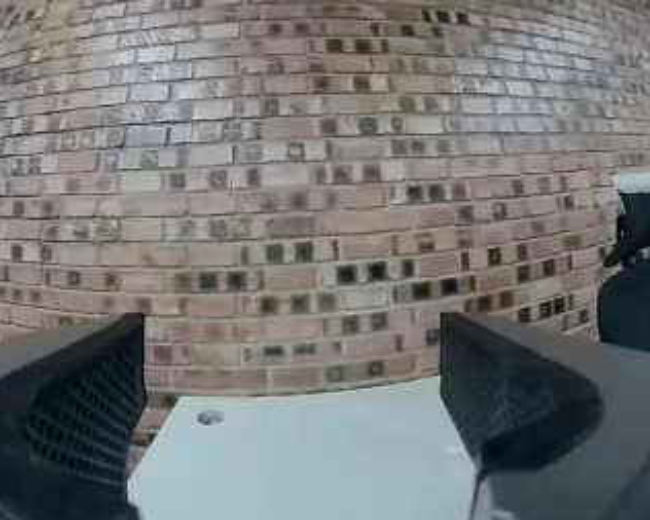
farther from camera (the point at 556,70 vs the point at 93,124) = The point at 556,70
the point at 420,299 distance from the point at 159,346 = 626 mm
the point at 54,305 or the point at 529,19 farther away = The point at 529,19
